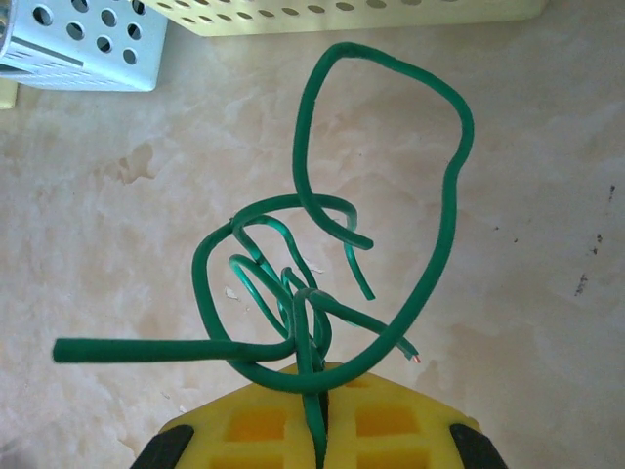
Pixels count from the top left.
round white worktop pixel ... not in view
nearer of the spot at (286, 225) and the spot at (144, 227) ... the spot at (286, 225)
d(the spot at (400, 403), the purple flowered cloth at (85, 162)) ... not in frame
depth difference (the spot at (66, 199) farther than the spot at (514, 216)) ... 0.180 m
